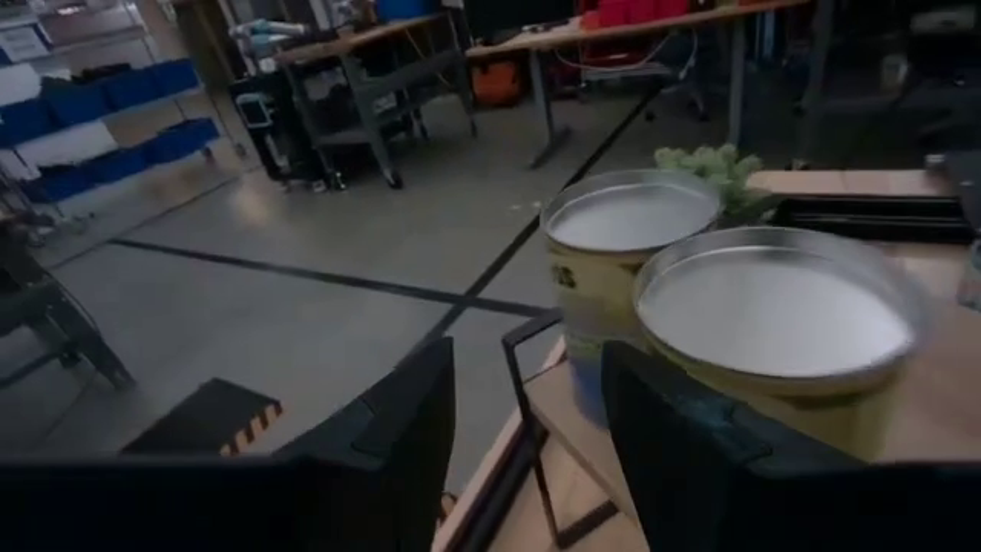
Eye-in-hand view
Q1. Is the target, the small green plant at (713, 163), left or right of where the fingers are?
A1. right

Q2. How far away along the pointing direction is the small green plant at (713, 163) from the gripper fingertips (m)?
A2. approx. 0.380 metres

